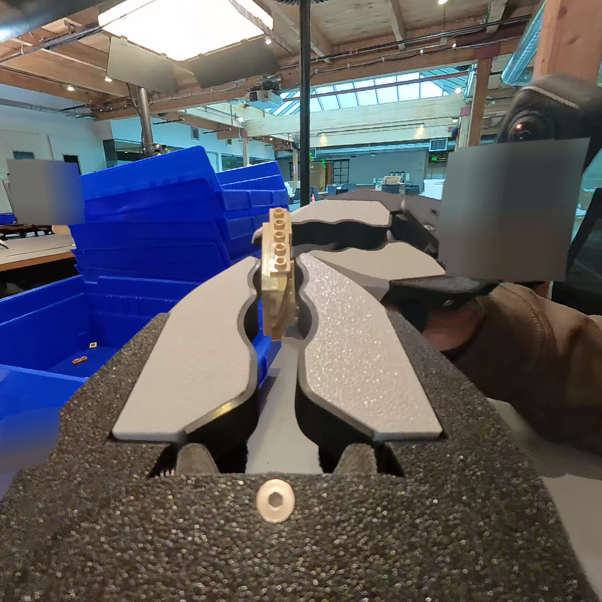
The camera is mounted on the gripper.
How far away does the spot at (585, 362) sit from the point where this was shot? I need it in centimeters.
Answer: around 24.6 centimeters
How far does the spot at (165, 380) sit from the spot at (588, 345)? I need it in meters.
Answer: around 0.291 meters
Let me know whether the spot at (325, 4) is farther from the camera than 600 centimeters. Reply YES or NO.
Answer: NO
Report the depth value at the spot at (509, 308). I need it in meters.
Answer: around 0.240 meters
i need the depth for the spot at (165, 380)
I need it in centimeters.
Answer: around 7.3 centimeters
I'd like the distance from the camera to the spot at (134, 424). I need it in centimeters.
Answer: around 6.4 centimeters
